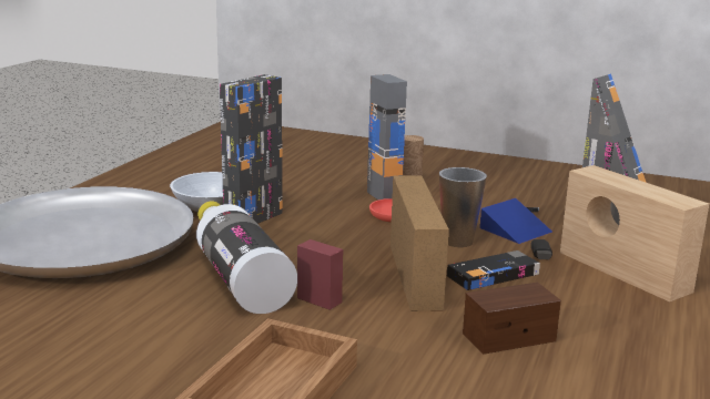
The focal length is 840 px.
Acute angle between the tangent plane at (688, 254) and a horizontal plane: 90°
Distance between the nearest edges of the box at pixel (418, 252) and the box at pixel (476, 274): 0.018 meters
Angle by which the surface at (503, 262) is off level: 0°
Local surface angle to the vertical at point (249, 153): 0°
